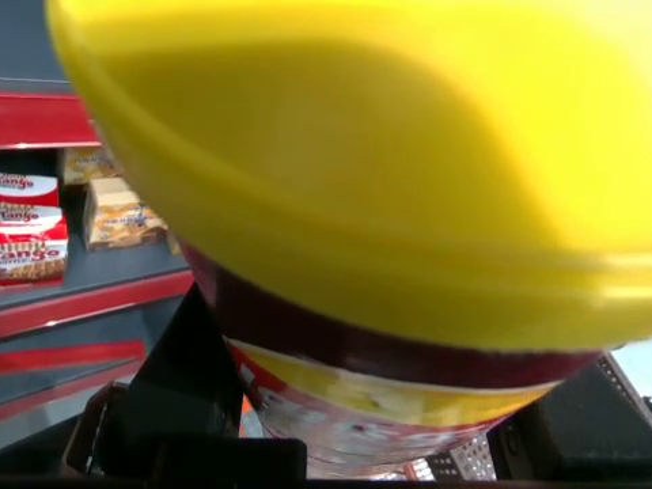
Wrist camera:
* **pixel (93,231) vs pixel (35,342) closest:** pixel (93,231)
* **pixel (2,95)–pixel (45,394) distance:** 762 millimeters
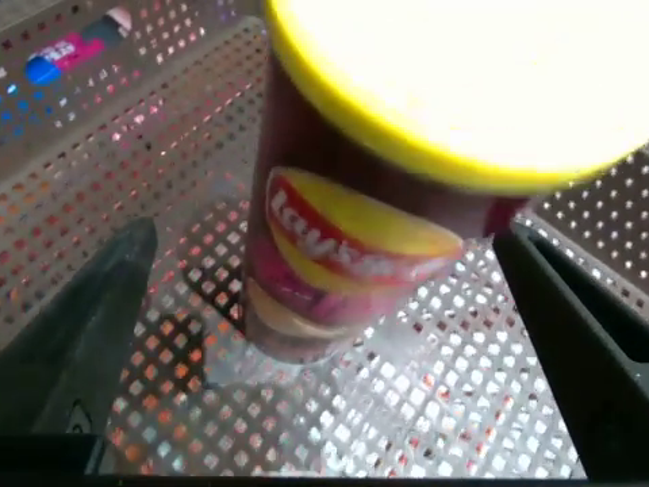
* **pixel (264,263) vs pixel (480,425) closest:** pixel (264,263)
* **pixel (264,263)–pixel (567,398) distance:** 84 millimeters
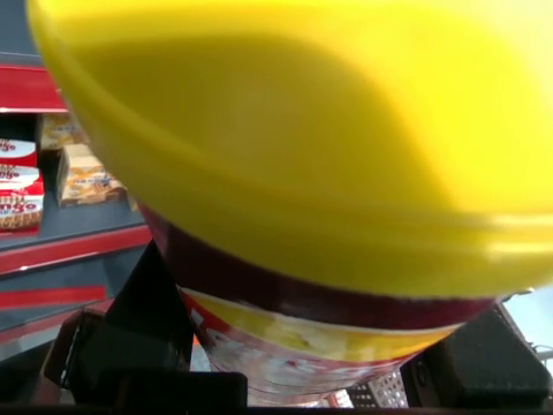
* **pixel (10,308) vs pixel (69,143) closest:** pixel (69,143)
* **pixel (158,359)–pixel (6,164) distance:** 547 millimeters
